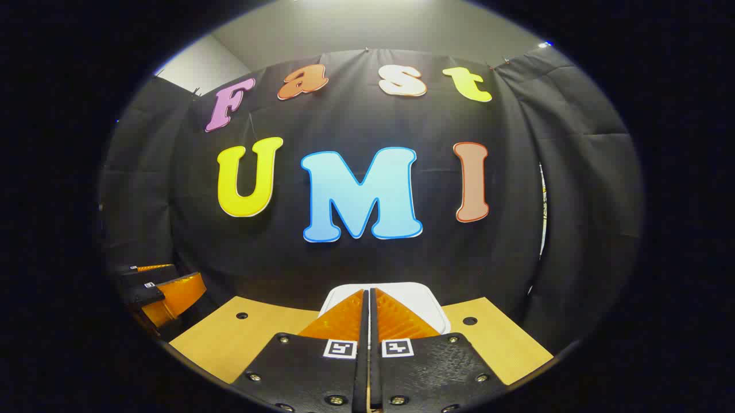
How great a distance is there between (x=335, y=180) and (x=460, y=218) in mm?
348

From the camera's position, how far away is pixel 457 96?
41.8 centimetres

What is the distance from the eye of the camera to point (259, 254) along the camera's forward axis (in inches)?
19.95

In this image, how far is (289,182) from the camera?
46.4 centimetres

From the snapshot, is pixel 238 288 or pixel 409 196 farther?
pixel 238 288

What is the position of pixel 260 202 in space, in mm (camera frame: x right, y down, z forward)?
(-281, -71, 464)

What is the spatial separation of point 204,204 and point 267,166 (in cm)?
30.7

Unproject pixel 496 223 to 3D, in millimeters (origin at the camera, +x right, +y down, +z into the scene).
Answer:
(407, -5, 472)

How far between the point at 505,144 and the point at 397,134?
0.367 metres

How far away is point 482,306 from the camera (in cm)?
49.3

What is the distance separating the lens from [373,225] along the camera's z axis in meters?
0.463

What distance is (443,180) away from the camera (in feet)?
1.480

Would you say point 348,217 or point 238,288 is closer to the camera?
point 348,217

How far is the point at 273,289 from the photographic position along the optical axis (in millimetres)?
537

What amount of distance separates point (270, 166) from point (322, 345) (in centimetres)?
51.9

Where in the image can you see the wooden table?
(229,344)

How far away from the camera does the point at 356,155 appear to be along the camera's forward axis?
0.449 meters
